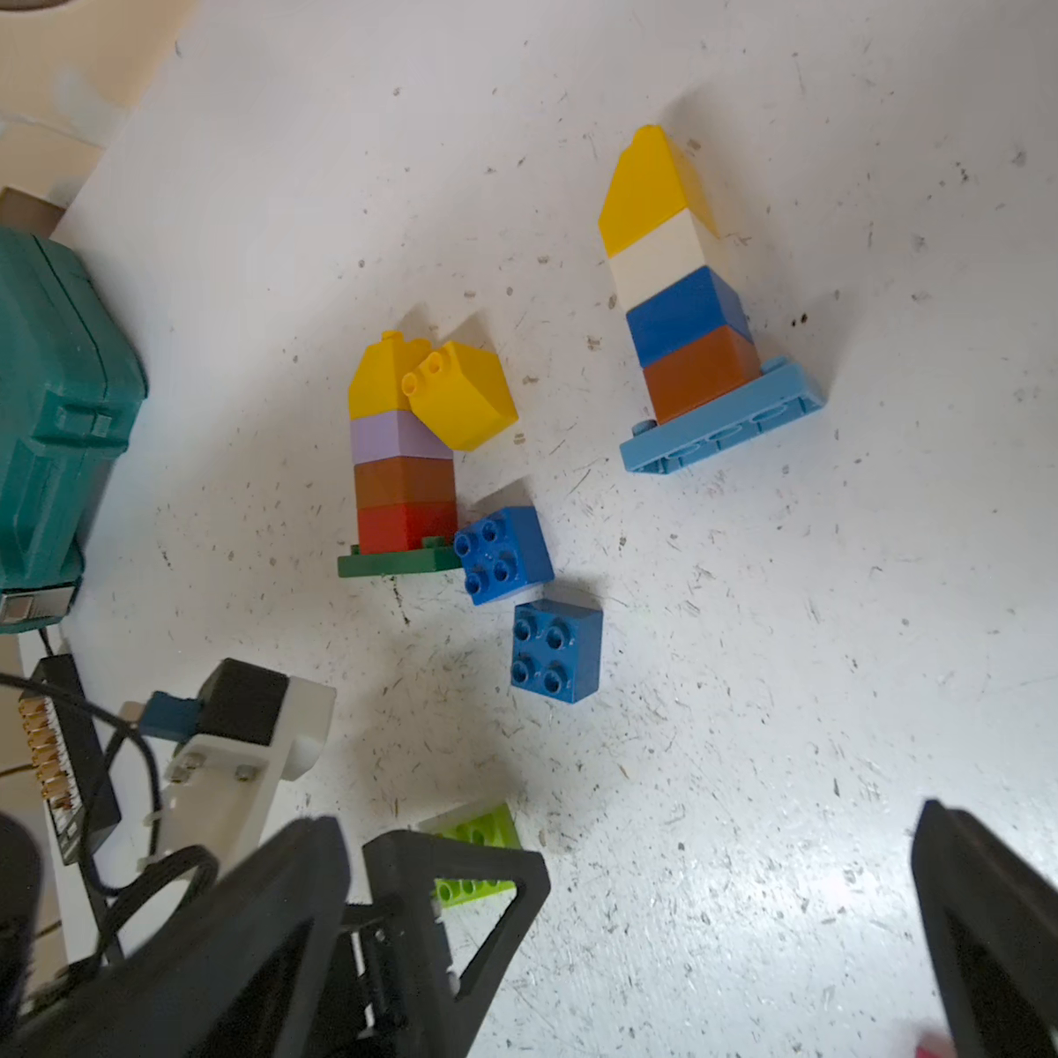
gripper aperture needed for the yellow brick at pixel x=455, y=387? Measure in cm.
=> 4.2 centimetres, roughly.
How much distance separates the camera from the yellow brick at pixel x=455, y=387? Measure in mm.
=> Roughly 250 millimetres from the viewpoint.
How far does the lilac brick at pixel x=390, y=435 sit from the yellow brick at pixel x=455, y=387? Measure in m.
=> They're about 0.040 metres apart.
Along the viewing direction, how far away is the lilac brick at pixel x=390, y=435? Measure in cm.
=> 26.4 centimetres, roughly.
